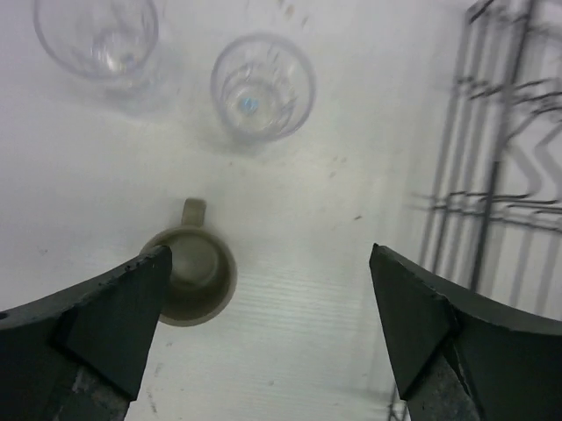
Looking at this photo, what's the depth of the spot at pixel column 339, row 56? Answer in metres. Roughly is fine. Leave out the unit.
0.29
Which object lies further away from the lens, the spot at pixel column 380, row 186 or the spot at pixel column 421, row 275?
spot at pixel column 380, row 186
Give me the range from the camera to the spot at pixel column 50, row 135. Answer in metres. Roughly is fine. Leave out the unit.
0.25
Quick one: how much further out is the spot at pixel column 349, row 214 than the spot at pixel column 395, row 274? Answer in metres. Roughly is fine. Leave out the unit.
0.18
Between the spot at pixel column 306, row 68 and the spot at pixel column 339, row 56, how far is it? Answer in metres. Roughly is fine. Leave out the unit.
0.03
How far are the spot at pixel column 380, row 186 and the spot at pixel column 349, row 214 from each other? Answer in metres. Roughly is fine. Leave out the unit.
0.04
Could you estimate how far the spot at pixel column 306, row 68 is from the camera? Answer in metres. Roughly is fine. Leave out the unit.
0.28
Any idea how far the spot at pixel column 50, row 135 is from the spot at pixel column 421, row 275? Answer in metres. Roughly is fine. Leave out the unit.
0.27
